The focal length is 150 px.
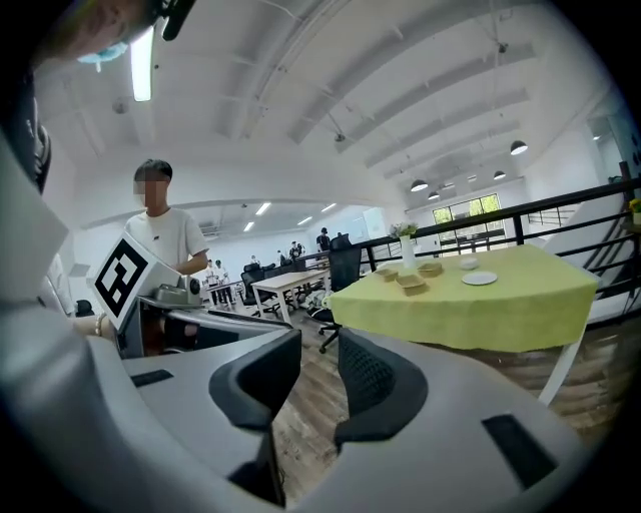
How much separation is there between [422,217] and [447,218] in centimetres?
106.3

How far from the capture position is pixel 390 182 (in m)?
5.315

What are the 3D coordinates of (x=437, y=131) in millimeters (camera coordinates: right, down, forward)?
(3174, -3243, 2725)

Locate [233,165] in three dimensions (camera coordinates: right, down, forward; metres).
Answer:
(-1.441, -1.500, 2.180)

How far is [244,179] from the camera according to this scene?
2.288 m

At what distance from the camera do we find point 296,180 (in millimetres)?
2979

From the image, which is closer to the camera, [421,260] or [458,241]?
[421,260]

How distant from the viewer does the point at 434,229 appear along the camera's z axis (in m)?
1.089

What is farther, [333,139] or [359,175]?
[359,175]

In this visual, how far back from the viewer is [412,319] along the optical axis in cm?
52.6

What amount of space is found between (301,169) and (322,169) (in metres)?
0.635

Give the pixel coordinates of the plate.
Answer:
(479, 279)

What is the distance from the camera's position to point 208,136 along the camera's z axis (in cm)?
188.8

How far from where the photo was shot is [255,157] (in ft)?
7.995

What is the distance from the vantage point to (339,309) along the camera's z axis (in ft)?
2.707

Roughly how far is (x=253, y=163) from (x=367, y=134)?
110.94 inches

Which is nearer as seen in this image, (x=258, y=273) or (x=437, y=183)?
(x=258, y=273)

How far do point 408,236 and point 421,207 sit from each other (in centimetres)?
621.9
